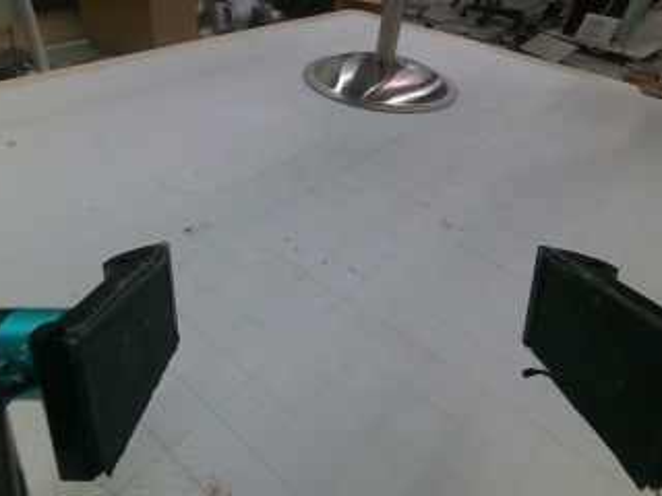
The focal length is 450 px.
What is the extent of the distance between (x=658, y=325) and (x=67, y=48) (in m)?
2.665

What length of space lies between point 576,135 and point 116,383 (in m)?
0.415

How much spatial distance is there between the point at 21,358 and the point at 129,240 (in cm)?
16.7

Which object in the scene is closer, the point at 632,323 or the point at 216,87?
the point at 632,323

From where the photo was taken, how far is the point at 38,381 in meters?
0.067

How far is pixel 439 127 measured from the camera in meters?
0.372

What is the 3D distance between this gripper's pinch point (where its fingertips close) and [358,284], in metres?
0.107

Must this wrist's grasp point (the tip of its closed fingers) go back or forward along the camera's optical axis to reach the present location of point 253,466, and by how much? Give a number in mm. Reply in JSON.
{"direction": "forward", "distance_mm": 34}

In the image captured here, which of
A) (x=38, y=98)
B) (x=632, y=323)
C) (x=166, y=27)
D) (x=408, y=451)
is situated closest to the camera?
(x=632, y=323)

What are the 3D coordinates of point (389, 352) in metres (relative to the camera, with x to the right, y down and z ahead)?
(0.024, 0.044, 0.191)

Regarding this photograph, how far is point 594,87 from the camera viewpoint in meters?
0.496

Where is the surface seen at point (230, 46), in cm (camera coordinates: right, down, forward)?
(-11.0, -22.0, 48.2)

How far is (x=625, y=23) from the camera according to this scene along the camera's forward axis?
9.223 feet

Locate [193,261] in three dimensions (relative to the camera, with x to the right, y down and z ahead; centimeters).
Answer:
(-6.8, 0.7, 21.8)

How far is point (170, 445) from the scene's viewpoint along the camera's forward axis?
149mm

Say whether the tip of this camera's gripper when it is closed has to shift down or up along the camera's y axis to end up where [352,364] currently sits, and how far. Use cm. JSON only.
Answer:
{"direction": "down", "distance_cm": 4.0}

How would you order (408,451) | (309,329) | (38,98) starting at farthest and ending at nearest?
(38,98)
(309,329)
(408,451)

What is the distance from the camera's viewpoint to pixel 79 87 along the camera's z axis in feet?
1.189

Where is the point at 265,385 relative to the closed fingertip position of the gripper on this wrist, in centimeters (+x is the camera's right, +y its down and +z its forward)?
(-2.9, 4.6, 5.7)

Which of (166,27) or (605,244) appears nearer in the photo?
(605,244)

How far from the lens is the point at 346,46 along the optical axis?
20.57 inches

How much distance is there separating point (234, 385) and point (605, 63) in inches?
131.66

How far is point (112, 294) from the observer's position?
0.073m

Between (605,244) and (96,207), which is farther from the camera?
(605,244)

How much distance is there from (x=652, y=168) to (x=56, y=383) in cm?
41.6

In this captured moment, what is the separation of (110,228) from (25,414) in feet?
0.352

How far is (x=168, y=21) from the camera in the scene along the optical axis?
6.582ft
